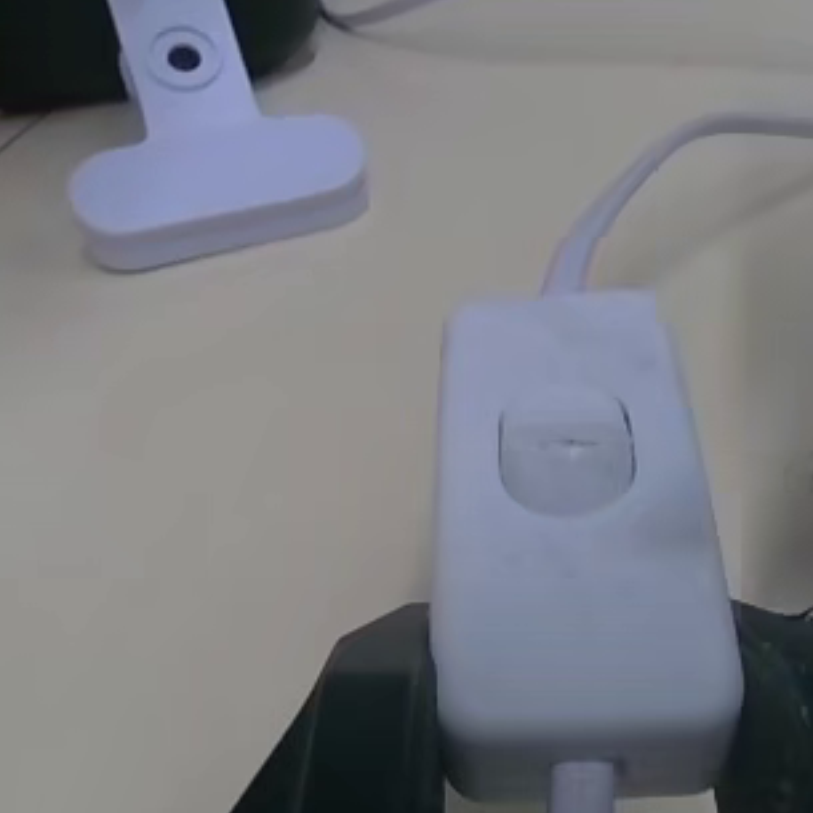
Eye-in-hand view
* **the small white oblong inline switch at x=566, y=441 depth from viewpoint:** 10 cm
